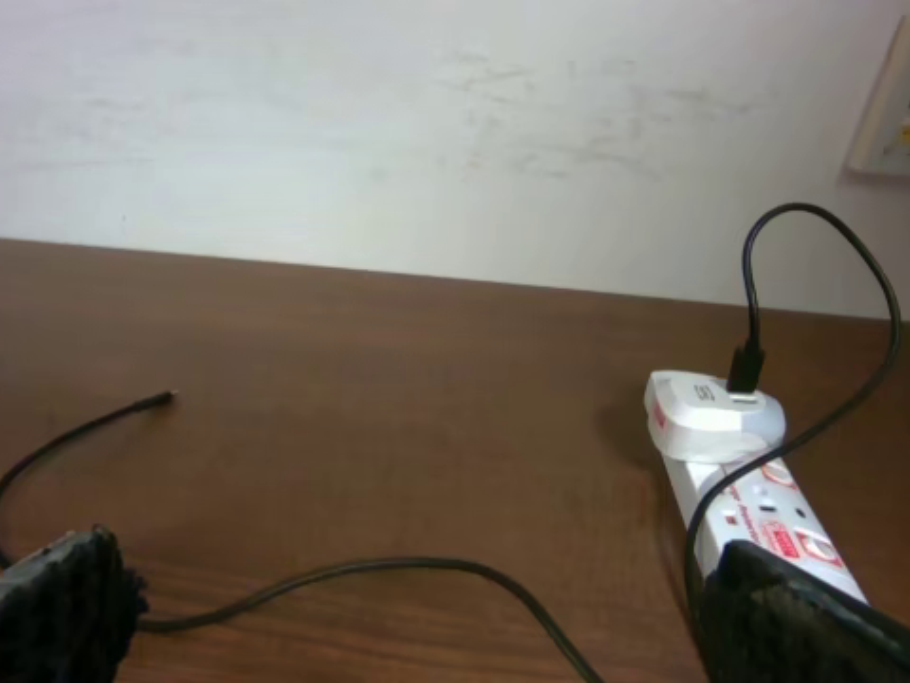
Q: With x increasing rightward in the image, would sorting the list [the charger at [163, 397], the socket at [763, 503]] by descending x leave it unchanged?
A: No
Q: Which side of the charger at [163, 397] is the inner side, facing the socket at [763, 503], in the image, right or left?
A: Right
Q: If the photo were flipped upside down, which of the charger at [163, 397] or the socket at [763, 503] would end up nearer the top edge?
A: The socket
